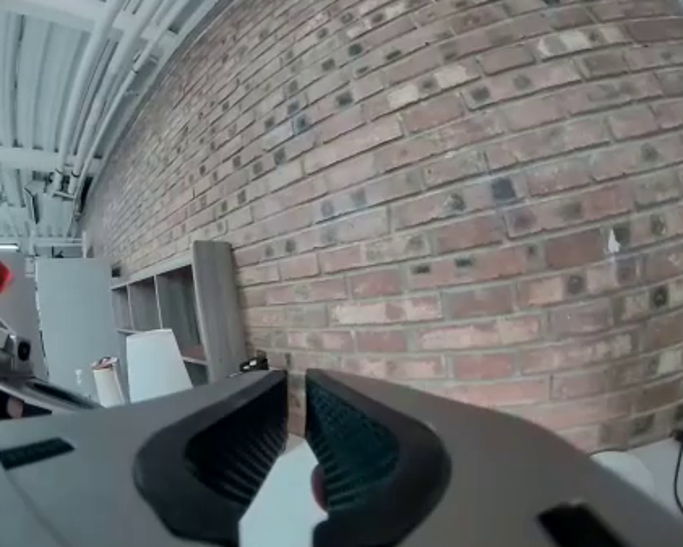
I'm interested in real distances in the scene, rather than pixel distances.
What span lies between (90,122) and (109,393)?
5.911 ft

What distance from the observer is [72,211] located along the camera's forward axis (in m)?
1.979

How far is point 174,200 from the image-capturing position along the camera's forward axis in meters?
0.837

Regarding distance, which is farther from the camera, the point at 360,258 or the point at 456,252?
the point at 360,258

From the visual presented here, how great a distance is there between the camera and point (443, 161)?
1.361ft

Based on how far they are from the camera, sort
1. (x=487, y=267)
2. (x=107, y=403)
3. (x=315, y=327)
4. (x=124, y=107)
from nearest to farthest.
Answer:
(x=487, y=267)
(x=315, y=327)
(x=107, y=403)
(x=124, y=107)

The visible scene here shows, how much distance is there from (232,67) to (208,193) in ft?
1.566

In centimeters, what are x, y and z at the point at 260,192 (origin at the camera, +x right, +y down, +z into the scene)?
(-21.5, -22.0, 61.3)

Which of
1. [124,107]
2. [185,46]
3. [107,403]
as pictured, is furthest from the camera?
[124,107]

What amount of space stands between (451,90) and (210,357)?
0.811 metres

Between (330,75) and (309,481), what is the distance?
927mm

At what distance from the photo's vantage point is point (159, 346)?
44.9cm

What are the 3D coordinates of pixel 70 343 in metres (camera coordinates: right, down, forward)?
(-1.531, 0.458, 0.880)

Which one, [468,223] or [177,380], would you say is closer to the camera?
[468,223]

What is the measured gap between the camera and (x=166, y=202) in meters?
0.876

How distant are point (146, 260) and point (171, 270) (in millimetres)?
630

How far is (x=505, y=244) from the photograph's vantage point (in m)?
0.387

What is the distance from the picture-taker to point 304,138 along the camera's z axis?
1.762 ft

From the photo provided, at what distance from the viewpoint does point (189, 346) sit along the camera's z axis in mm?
723

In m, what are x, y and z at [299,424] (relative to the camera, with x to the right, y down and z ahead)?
(-0.102, 0.417, 0.618)

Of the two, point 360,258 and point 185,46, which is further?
point 185,46

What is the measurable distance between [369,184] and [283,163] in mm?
243

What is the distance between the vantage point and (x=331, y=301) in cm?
54.4
